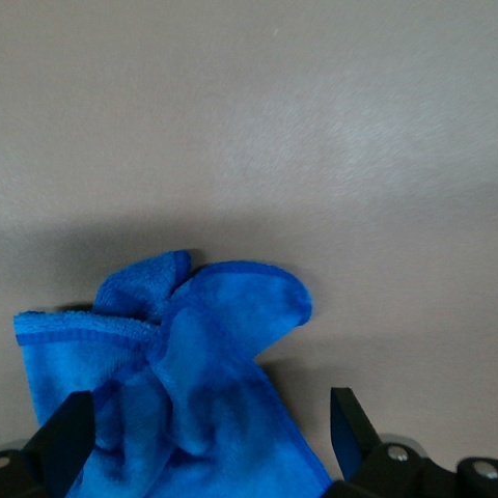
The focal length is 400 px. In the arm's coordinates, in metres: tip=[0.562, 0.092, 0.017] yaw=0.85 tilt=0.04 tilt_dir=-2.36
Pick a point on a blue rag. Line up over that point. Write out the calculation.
Blue rag: pixel (193, 422)
Going straight down, the gripper lands at: (212, 396)
Error right in the image ≈ -0.008 m
Error up in the image ≈ -0.008 m
Image right, in the arm's axes = (cos(yaw), sin(yaw)) = (cos(0.85), sin(0.85)) = (0.660, 0.751)
Image up, in the arm's axes = (-sin(yaw), cos(yaw)) = (-0.751, 0.660)
Move = error right * image right + error up * image up = -0.008 * (0.660, 0.751) + (-0.008) * (-0.751, 0.660) = (0.001, -0.011) m
New position = tip + move = (0.562, 0.092) + (0.001, -0.011) = (0.563, 0.081) m
Distance to move = sqrt(0.001^2 + (-0.011)^2) = 0.011 m
Already lined up (within 0.02 m)? 0.011 < 0.02, so yes
